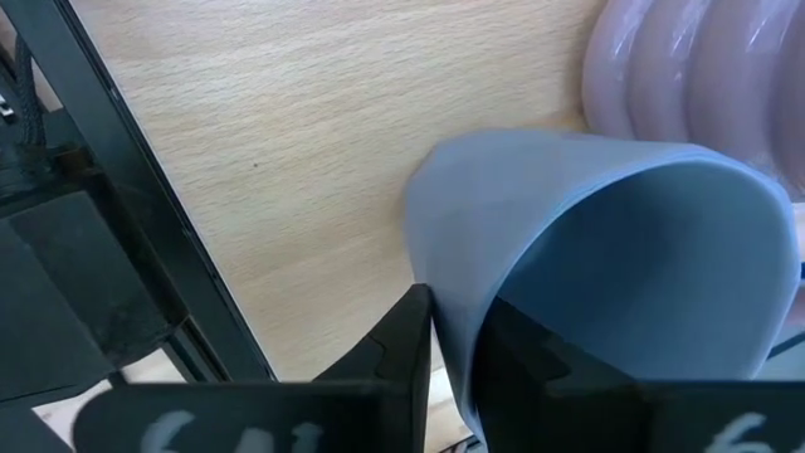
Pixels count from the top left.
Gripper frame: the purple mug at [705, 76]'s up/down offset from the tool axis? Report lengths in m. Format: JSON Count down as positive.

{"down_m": -0.058}

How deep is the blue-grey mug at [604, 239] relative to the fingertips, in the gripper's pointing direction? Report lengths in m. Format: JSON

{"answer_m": 0.042}

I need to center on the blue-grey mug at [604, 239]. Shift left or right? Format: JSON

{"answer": "right"}

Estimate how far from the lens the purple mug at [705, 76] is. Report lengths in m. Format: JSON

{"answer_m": 0.124}

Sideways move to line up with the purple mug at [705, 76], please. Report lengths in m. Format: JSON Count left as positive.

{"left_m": -0.082}

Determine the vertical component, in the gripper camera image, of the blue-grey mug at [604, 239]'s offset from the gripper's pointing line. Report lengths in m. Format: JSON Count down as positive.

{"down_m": -0.002}

